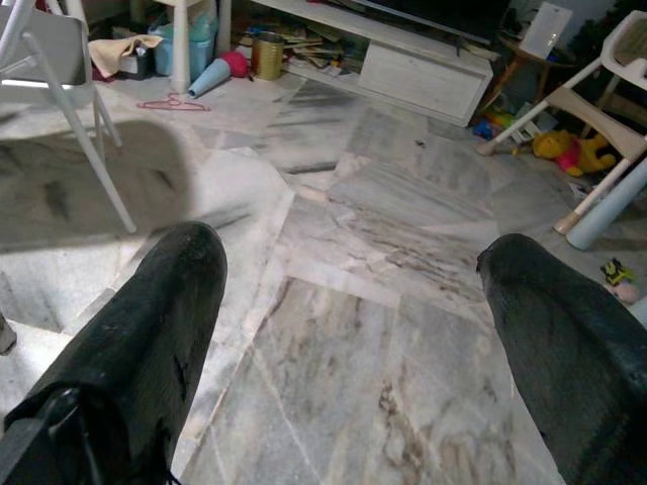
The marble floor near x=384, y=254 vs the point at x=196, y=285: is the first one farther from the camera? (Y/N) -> Y
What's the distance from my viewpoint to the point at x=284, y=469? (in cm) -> 73.1 cm
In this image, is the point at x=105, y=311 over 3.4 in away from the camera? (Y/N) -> N
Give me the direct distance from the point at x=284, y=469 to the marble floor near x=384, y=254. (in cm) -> 63.2 cm
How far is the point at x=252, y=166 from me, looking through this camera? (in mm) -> 1347 mm
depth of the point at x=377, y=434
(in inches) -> 31.9 in
